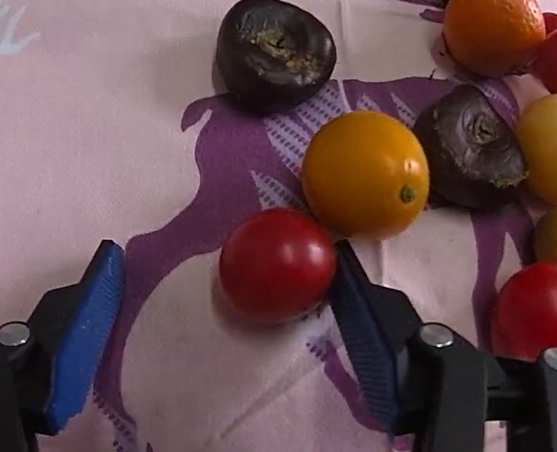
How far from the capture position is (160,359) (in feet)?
0.38

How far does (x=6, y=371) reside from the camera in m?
0.07

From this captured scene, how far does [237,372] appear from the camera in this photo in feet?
0.38

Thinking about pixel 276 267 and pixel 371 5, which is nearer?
pixel 276 267

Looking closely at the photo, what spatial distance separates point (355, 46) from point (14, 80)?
0.14 meters

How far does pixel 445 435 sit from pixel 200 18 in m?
0.17

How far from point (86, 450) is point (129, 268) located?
0.184 ft

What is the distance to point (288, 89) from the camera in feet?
0.46

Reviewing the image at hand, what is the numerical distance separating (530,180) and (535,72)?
0.05m

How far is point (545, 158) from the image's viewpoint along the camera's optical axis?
12.8 centimetres

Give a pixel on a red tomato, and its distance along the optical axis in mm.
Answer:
(278, 265), 105 mm

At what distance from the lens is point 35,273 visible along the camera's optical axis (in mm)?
118

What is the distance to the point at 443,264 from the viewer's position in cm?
13.6

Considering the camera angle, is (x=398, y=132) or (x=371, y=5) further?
(x=371, y=5)

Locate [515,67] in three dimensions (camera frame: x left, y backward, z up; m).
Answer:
(-0.098, -0.151, 0.058)

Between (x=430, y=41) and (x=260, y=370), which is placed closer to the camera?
(x=260, y=370)

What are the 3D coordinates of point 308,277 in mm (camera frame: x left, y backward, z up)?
(-7, -107, -13)

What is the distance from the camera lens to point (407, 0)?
17.9 centimetres
